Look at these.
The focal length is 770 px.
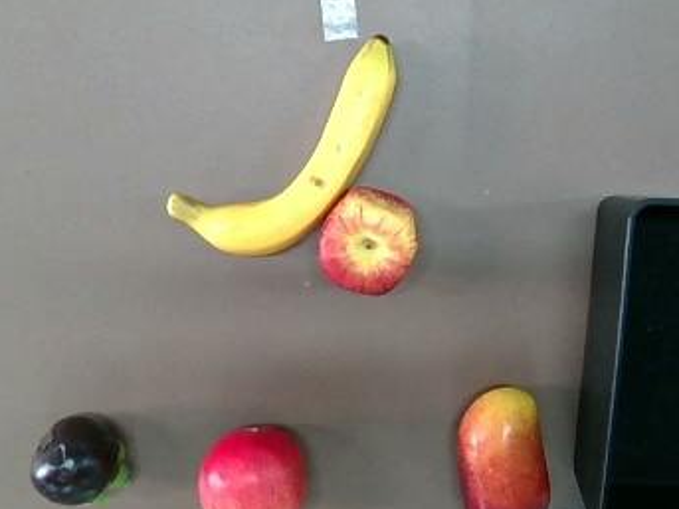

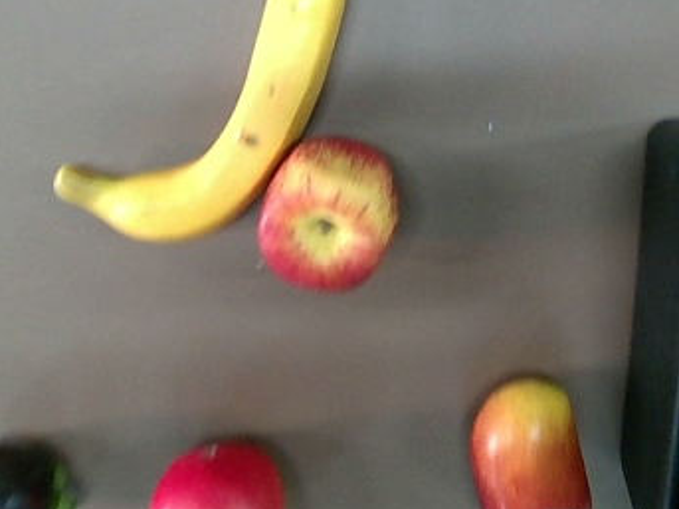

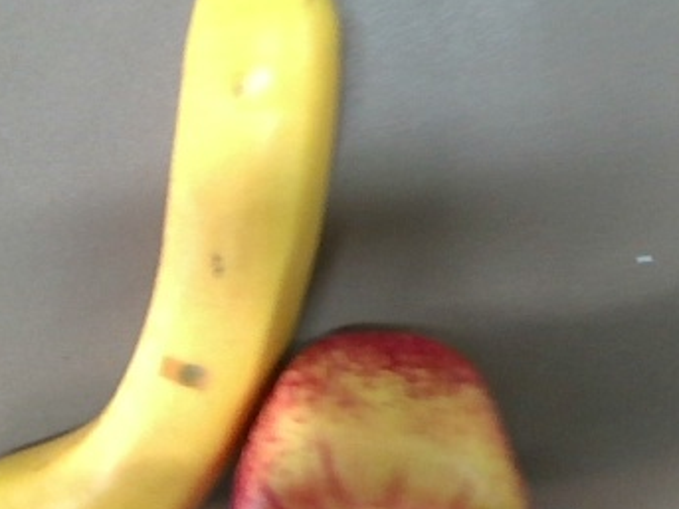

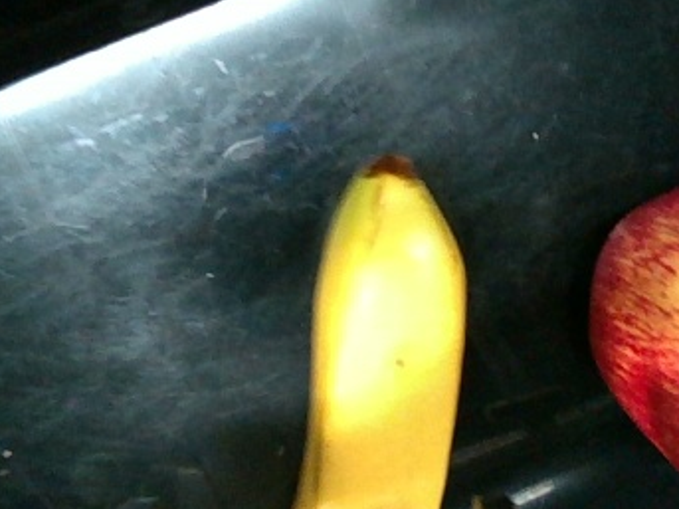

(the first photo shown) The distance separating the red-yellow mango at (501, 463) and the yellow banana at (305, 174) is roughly 240 millimeters.
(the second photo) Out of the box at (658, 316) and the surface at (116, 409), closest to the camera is the box at (658, 316).
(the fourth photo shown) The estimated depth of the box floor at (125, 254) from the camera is 199 millimeters.
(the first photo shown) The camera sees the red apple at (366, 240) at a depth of 498 millimeters.
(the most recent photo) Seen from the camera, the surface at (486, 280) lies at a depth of 206 millimeters.
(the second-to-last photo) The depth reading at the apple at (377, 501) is 153 millimeters.
